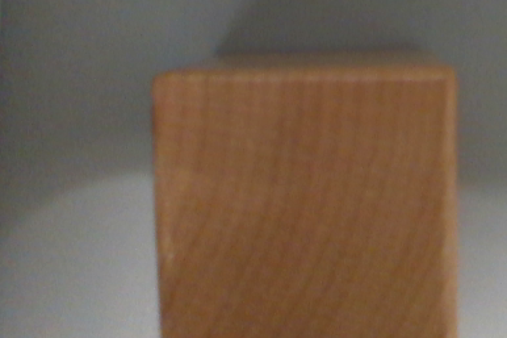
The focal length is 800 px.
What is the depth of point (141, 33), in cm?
15.9
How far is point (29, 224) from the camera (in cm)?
16.3
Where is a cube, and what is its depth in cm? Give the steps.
Pixel: (308, 182)
Endpoints: (156, 210), (456, 206)
Size in the image = √((456 − 156)² + (210 − 206)²) = 300 px
Real size ≈ 4.3 cm
Distance from the camera = focal length × real size ÷ size in the image = 800 × 4.3 ÷ 300 = 11.5 cm
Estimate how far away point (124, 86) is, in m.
0.160
